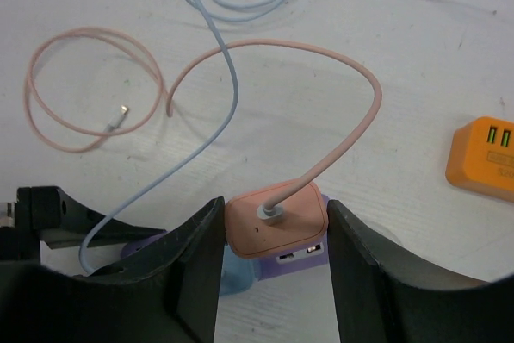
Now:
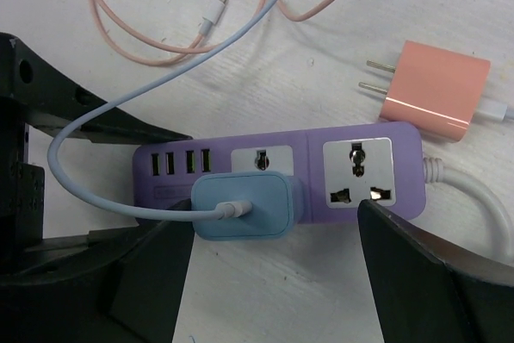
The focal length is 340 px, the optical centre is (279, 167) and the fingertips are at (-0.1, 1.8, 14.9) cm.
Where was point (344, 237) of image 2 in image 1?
[294, 286]
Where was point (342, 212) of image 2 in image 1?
[287, 266]
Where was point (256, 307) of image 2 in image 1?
out of view
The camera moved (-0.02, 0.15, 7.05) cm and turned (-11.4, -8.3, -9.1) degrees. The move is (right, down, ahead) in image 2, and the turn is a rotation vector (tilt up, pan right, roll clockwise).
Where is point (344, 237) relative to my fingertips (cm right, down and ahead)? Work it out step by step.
In image 1: (294, 286)
Lens distortion: small
Corrected for the turn = (294, 286) rotated by (11.4, 8.3, 9.1) degrees = (329, 220)
Shift in y = 220 - 237 = -17 px
Pixels from centre = 220 - 167 = 53 px
Depth = (focal length × move down - pixels from centre × move ahead) / shift = (340 × 0.15 - 53 × 7.05) / (-17) = (51 - 373.65) / (-17) = -322.65 / (-17) = 19.0 cm
Right of the camera = (x - centre x) × depth / focal length = (344 - 279) × 19.0 / 340 = 3.6 cm
Down from the camera = (y - centre y) × depth / focal length = (237 - 167) × 19.0 / 340 = 3.9 cm
Offset = (right, down, depth) - fingertips = (3.6, 3.9, 19.0) - (-0.1, 1.8, 14.9) = (3.7, 2.1, 4.1) cm
Between the fingers? no
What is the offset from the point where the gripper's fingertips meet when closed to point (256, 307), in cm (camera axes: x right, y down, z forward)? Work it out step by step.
In image 1: out of view, so can't triangulate
Depth by eye ≈ 20.9 cm
Right of the camera = (x - centre x) × depth / focal length = (256 - 279) × 20.9 / 340 = -1.4 cm
Down from the camera = (y - centre y) × depth / focal length = (307 - 167) × 20.9 / 340 = 8.6 cm
Offset = (right, down, depth) - fingertips = (-1.4, 8.6, 20.9) - (-0.1, 1.8, 14.9) = (-1.3, 6.8, 6.0) cm
Between the fingers? no
